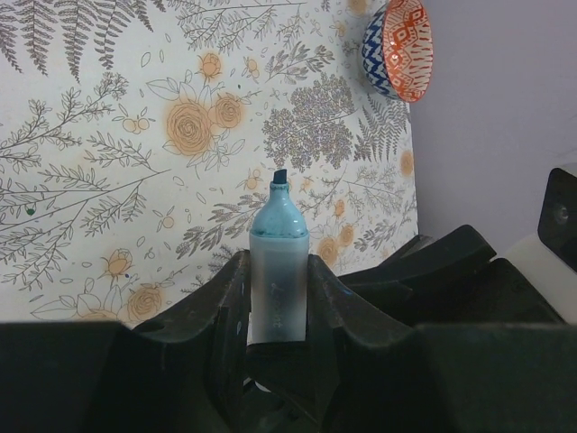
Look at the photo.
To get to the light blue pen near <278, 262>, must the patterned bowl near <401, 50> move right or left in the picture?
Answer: left
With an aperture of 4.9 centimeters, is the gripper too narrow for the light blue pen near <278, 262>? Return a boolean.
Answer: false
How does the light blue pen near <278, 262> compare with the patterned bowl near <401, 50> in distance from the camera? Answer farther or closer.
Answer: closer
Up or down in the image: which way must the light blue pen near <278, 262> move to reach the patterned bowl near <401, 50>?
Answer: up
